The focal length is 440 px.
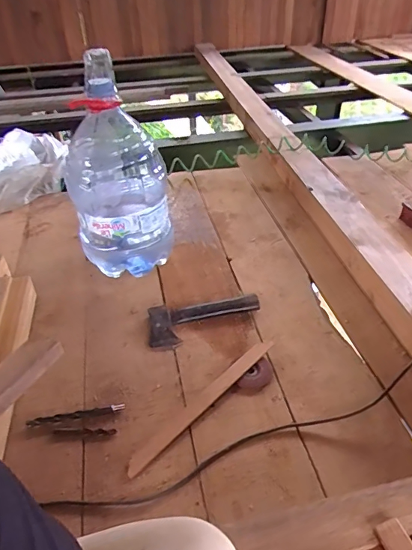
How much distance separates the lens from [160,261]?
116.3cm

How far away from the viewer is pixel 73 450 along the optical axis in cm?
77.6

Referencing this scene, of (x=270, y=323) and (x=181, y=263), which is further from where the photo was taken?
(x=181, y=263)

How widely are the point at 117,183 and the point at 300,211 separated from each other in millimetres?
602

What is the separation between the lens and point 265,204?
1452 millimetres

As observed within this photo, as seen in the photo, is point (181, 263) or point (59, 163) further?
point (59, 163)

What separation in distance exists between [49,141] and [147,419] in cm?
132.4

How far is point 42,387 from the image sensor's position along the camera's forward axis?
2.869ft

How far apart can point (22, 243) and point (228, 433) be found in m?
0.880

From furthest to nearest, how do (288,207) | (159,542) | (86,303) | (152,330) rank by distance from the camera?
(288,207) > (86,303) > (152,330) > (159,542)

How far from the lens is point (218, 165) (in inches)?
63.24

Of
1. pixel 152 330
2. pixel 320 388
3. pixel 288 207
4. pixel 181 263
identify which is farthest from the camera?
pixel 288 207

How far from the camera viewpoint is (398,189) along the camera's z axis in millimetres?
1491

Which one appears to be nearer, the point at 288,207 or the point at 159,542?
the point at 159,542

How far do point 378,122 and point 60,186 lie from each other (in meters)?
1.474

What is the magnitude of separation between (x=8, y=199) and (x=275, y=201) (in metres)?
0.899

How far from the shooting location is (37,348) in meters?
0.800

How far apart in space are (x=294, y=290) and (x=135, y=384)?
0.473m

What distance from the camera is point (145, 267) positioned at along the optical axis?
1.155 m

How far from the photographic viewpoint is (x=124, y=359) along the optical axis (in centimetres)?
95.0

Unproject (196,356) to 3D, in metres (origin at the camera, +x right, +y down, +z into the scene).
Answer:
(-0.020, 0.175, 0.941)

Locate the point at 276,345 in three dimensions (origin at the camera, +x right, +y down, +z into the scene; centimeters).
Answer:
(15.5, 15.5, 95.4)

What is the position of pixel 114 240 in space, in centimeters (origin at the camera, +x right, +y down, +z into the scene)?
(-22.4, -8.6, 107.2)
